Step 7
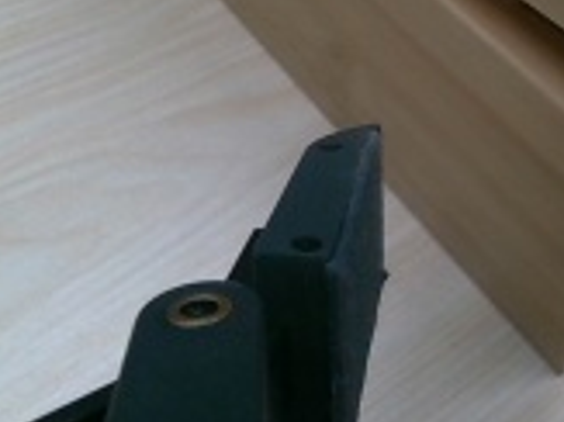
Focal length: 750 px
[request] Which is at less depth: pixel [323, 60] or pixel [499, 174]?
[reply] pixel [499, 174]
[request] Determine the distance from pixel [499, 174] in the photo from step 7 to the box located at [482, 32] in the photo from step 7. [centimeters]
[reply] about 3.1 centimeters
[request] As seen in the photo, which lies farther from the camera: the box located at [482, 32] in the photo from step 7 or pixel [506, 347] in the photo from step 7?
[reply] pixel [506, 347] in the photo from step 7
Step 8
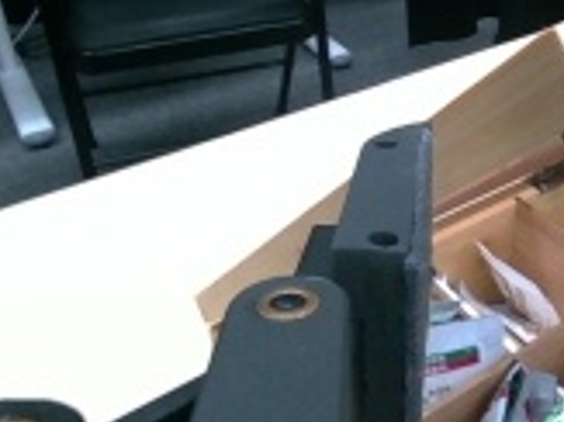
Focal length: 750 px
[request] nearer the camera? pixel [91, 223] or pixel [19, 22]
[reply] pixel [91, 223]
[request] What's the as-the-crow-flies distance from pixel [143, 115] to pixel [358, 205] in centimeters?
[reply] about 179.9 centimeters
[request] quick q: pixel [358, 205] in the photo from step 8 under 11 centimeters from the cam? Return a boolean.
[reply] true
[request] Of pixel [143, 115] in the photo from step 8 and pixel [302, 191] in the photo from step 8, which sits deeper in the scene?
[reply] pixel [143, 115] in the photo from step 8
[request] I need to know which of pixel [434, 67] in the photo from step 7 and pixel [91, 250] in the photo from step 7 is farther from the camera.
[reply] pixel [91, 250] in the photo from step 7
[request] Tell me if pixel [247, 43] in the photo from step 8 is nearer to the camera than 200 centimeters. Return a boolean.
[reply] true
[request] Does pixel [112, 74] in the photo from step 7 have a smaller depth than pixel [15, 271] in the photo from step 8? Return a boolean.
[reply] true
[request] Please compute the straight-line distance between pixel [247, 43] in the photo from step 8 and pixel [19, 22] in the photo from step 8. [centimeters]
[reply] about 103.6 centimeters
